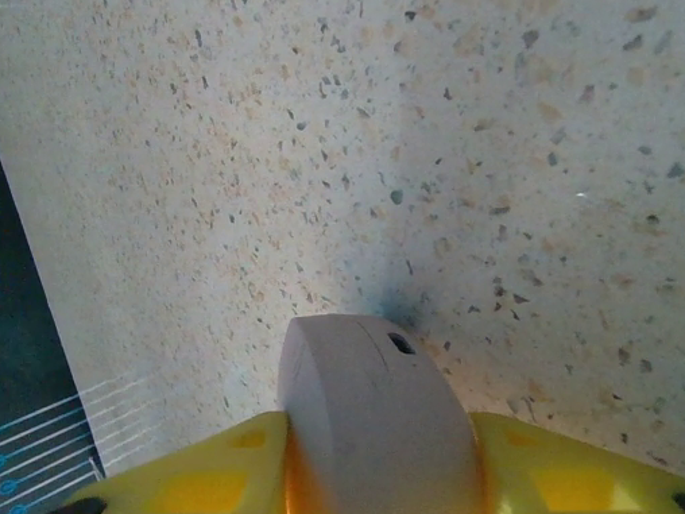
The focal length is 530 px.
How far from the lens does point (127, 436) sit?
0.431 m

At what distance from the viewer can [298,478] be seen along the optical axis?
8.4 centimetres

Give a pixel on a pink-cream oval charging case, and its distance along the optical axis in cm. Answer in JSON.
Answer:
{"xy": [376, 435], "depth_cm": 7.6}

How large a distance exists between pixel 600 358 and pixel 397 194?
4.7cm

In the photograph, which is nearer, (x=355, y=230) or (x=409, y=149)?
(x=409, y=149)

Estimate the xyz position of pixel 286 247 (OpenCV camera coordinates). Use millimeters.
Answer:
(-15, -3, 144)

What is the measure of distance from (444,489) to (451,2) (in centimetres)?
7.3

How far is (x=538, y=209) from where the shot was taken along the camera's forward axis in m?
0.080

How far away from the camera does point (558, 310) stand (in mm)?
83

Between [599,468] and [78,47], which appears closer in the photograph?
[599,468]

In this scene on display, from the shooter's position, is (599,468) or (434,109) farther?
(434,109)

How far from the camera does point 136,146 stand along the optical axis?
20.9cm

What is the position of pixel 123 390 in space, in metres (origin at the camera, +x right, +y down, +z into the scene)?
(-0.155, 0.095, 0.386)

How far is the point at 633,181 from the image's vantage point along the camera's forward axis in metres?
0.067

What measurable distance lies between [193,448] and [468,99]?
0.224 ft

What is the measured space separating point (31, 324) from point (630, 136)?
0.673 metres

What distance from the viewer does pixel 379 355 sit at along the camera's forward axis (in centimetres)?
8.7

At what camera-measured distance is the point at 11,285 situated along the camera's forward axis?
0.590 m
